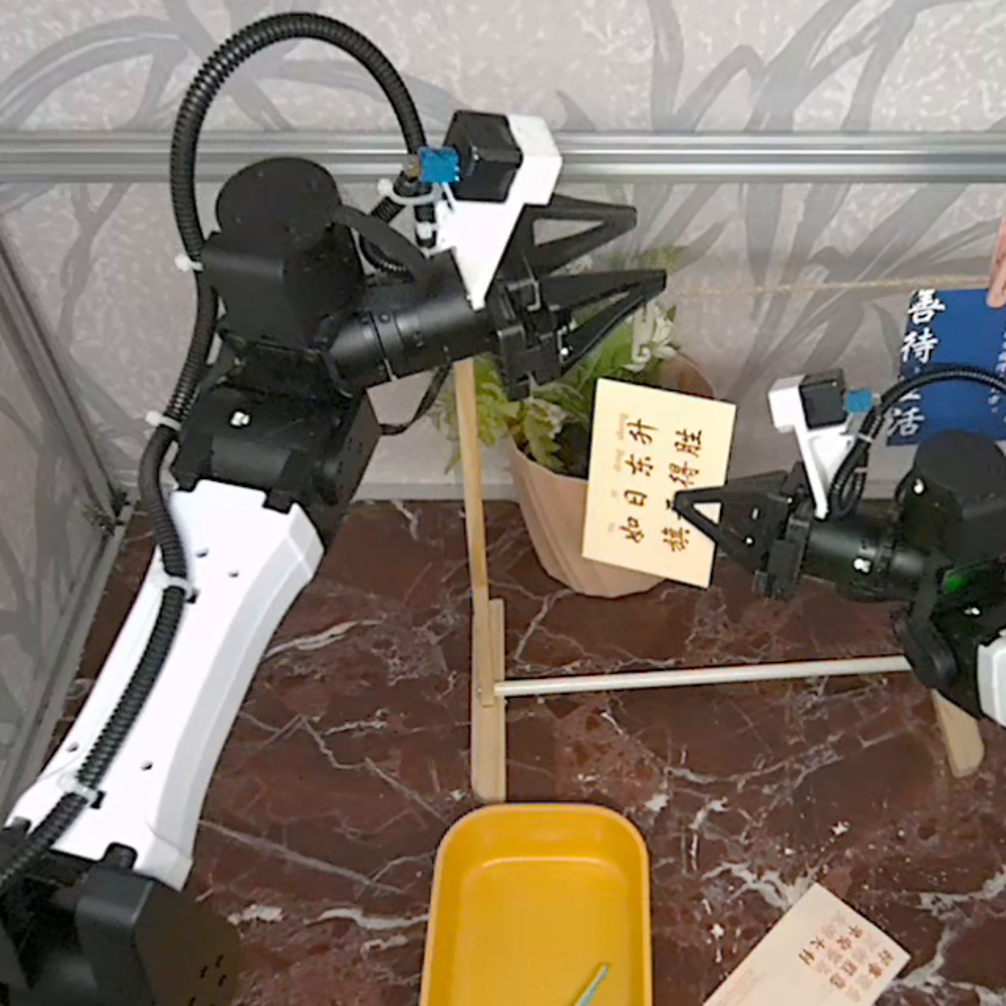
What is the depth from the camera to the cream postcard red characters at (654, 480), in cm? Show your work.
Edges: (638, 574), (671, 386)
True span ≈ 14.2 cm
Span in pixels = √((671 − 638)² + (574 − 386)²) = 191 px
Focal length ≈ 1160 px
Depth = focal length × true span / span in pixels = 1160 × 14.2 / 191 = 86.2 cm
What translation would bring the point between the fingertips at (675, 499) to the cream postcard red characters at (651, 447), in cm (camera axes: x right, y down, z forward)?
-1.7, -3.6, -0.9
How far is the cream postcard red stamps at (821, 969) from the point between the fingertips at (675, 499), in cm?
38.5
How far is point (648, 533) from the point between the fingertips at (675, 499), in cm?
3.7
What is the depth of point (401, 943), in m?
0.920
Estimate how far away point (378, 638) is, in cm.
111.6
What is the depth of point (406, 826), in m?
0.985
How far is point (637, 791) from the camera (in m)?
1.005
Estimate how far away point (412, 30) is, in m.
0.903
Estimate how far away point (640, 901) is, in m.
0.875
